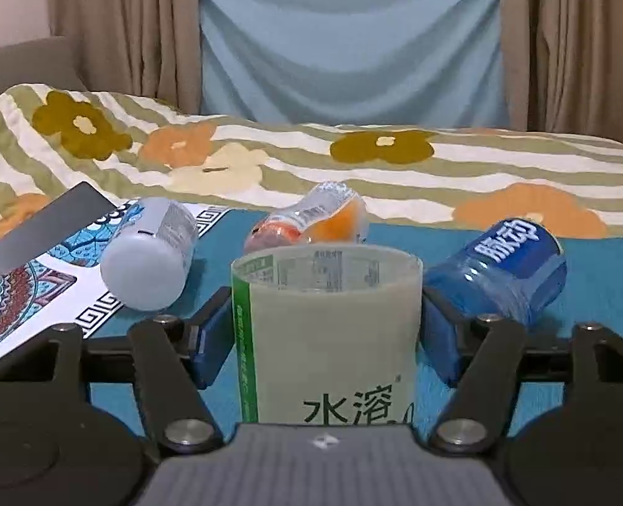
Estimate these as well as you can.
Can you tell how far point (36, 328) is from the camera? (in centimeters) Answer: That's 28.8 centimeters.
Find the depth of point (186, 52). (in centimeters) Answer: Maybe 153.1 centimeters.
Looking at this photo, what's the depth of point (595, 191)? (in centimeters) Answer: Looks like 82.3 centimeters.
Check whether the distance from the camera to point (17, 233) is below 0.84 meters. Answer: yes
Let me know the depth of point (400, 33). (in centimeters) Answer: Point (400, 33) sits about 140.7 centimeters away.
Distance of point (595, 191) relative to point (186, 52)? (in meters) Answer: Around 1.400 meters, point to point.
